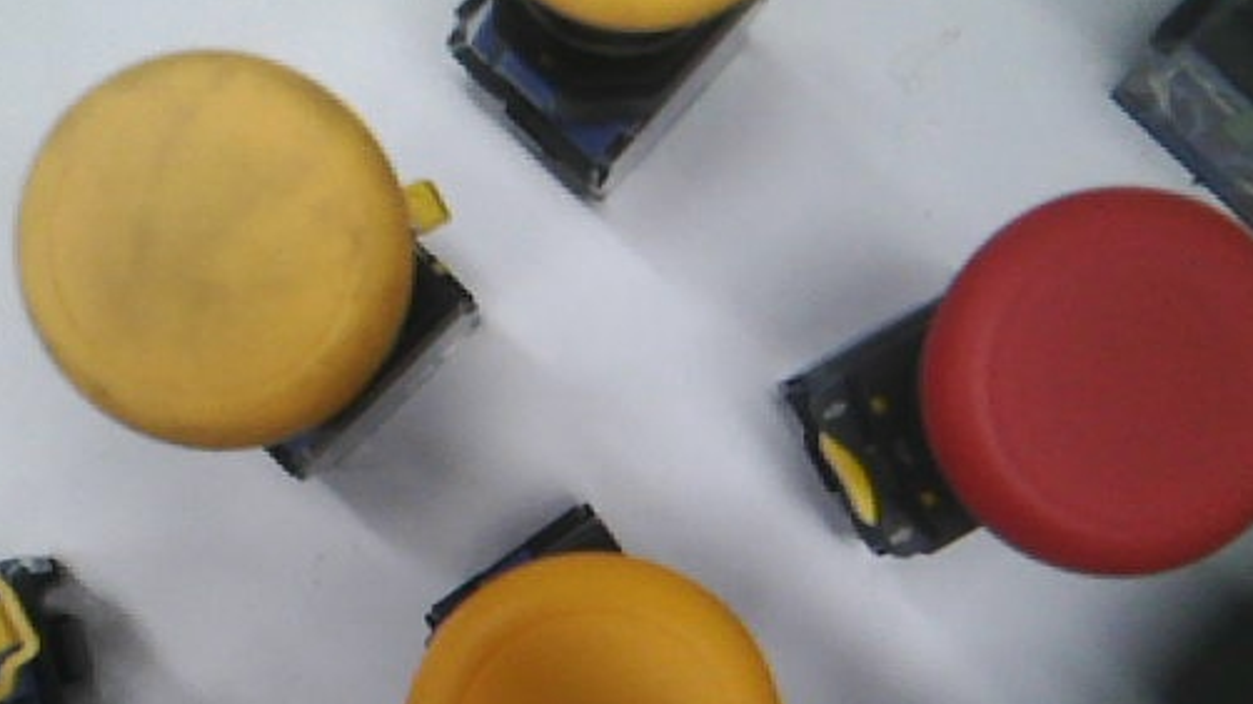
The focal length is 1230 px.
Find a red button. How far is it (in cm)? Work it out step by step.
Position in the image: (1121, 370)
Edge pixels: (1033, 554), (1206, 208)
Apparent size = sqrt((1206 - 1033)^2 + (554 - 208)^2) = 387 px
Physical size ≈ 3.8 cm
Distance = focal length * physical size / apparent size = 1230 * 3.8 / 387 = 12.1 cm
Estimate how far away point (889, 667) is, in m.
0.198
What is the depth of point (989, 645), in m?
0.198
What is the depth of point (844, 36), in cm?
19.4
